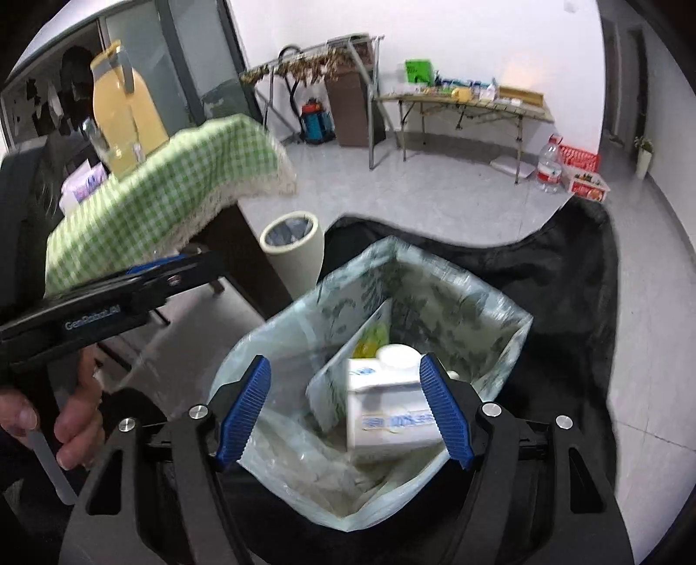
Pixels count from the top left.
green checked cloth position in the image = column 165, row 182
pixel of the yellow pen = not in frame
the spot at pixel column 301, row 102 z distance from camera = 227.9 centimetres
